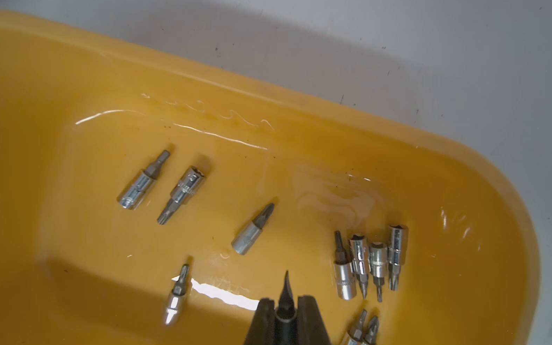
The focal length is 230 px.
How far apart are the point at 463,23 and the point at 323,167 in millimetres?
128

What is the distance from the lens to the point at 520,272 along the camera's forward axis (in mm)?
100

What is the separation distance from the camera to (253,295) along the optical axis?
15.3cm

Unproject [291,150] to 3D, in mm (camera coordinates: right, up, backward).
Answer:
(10, 13, -149)

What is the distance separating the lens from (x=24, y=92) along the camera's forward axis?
0.107m

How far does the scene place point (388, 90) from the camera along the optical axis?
0.157m

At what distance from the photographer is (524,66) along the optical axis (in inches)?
6.43

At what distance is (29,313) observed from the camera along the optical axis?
0.443ft

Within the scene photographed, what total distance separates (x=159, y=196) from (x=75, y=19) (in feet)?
0.373

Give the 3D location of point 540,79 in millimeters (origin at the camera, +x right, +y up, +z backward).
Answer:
(176, 59, -164)

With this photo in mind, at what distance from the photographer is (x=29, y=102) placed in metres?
0.112

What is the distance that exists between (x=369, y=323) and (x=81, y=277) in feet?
0.612

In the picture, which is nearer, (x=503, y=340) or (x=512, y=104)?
(x=503, y=340)

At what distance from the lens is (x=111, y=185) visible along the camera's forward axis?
0.142 metres

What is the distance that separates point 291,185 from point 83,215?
13.2 centimetres

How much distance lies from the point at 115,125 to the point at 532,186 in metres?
0.276

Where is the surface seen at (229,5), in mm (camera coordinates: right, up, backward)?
(-29, 98, -145)

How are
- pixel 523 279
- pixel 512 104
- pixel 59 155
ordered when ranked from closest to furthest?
pixel 523 279 → pixel 59 155 → pixel 512 104

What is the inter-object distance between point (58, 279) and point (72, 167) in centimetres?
6.8

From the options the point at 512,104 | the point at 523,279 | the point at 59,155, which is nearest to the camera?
the point at 523,279

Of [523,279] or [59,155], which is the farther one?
[59,155]

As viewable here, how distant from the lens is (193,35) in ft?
0.471

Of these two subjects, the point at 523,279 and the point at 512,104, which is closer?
the point at 523,279
